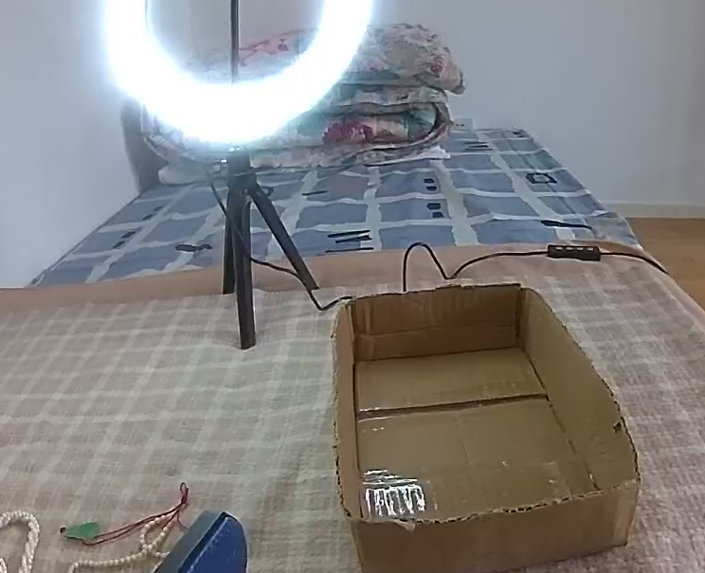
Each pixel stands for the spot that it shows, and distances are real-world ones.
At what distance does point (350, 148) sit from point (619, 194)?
101.6 centimetres

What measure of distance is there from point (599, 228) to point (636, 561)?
0.657 meters

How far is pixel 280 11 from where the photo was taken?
1.667 m

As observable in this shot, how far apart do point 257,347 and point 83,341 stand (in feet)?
0.763

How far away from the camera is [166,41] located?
151.4 cm

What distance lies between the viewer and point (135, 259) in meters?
0.919

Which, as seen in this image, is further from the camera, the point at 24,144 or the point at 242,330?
the point at 24,144

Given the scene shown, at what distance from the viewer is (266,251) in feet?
2.919

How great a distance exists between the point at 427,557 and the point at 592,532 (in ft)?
0.311

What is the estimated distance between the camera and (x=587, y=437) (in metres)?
0.371

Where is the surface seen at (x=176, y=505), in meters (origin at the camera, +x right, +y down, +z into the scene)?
(-0.134, 0.152, 0.391)

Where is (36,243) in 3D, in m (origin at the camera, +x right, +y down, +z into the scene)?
(-0.589, -0.090, 0.965)

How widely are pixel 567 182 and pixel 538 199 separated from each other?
15.1cm

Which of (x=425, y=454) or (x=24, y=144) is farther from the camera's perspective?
(x=24, y=144)

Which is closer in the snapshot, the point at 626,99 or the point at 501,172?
the point at 501,172

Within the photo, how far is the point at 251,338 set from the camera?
23.74 inches

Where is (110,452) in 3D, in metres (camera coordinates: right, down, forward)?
(-0.212, 0.132, 0.454)

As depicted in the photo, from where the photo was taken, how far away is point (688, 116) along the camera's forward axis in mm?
1672

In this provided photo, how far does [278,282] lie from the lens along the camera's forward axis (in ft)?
2.379

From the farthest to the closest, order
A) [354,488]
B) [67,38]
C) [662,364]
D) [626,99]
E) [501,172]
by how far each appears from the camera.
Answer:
1. [626,99]
2. [501,172]
3. [67,38]
4. [662,364]
5. [354,488]

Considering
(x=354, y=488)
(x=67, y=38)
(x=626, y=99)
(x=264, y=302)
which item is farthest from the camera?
(x=626, y=99)

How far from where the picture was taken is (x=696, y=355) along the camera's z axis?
0.468 meters

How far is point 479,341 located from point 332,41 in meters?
0.316
